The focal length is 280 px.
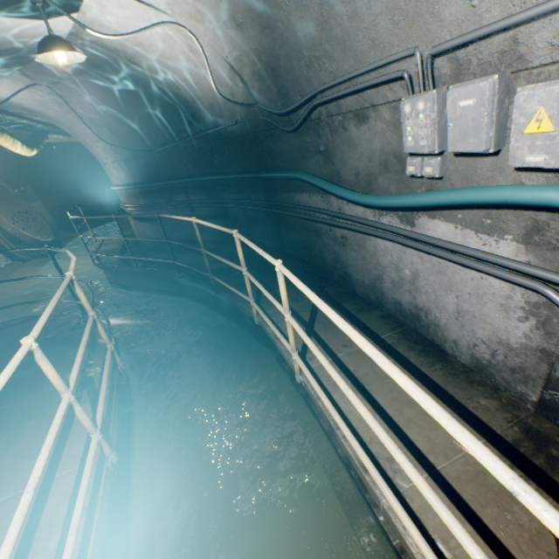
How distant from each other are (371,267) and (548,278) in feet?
6.09

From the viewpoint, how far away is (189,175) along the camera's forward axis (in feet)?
20.1

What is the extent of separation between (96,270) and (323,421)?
9.96 meters

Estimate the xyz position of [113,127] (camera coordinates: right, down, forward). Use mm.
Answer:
(-3548, -3249, 5992)

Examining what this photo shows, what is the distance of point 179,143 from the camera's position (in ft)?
18.1

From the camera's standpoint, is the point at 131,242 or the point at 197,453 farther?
the point at 131,242

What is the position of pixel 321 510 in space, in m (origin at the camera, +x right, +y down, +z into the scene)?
(0.40, 2.16, 2.61)

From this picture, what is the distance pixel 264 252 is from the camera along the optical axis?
2533 mm

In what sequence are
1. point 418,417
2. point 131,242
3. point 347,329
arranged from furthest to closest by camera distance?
point 131,242
point 418,417
point 347,329

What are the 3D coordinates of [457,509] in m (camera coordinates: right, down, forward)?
(1.07, 1.39, 1.68)

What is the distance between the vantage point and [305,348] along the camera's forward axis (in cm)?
314

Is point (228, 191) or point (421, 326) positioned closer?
point (421, 326)

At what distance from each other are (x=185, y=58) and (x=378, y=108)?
3.00m

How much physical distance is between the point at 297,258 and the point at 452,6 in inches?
145

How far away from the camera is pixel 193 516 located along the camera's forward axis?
108 inches

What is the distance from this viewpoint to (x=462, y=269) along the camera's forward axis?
231 centimetres

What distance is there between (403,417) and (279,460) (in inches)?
62.1

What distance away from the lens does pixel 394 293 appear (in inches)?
127

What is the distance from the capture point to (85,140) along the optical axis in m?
6.83

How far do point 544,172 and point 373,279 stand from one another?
205 centimetres

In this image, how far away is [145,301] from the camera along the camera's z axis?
6.90 meters

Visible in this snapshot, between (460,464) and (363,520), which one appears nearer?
(460,464)

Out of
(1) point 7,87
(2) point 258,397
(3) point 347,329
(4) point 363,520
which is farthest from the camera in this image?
(1) point 7,87
